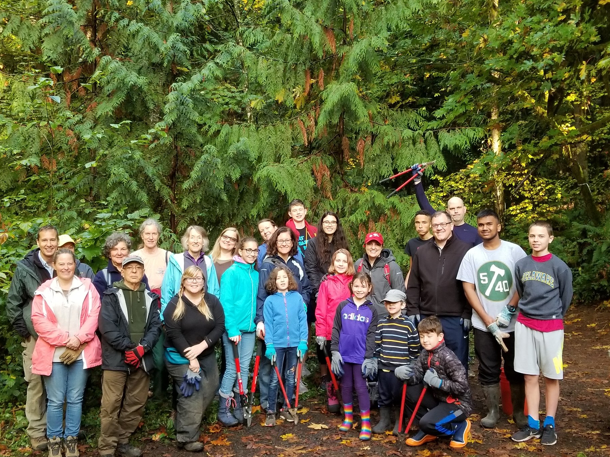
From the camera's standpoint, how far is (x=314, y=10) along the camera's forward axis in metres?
7.24

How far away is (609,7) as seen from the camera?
9.34 m

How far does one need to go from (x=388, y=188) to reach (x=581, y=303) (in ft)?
17.8

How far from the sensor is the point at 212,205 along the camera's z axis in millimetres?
7705

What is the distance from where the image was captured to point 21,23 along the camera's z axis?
7631 mm

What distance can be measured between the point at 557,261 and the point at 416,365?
153cm

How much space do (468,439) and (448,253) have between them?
1.70m

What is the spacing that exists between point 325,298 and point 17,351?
3315 millimetres

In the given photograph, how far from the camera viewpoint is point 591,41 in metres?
7.62

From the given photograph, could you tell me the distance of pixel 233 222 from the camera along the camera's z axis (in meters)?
7.87

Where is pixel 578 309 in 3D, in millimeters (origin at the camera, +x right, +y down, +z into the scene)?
(5747, 1694, 10585)

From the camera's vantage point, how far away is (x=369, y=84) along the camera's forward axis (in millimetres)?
7749

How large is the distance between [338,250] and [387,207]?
226 cm

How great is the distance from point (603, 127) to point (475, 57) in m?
3.72

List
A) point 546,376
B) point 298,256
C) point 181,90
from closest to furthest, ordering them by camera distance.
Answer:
1. point 546,376
2. point 298,256
3. point 181,90

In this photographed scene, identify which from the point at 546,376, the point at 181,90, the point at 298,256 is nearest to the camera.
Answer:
the point at 546,376

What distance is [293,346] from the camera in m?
5.17

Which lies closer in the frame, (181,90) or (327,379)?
(327,379)

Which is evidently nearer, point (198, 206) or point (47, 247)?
point (47, 247)

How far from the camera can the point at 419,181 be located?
623cm

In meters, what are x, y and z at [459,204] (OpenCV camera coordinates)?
(1.67, -0.26, 5.46)

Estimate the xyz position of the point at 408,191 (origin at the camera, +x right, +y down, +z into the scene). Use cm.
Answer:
(233, -83, 1135)

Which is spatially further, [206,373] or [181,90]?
[181,90]
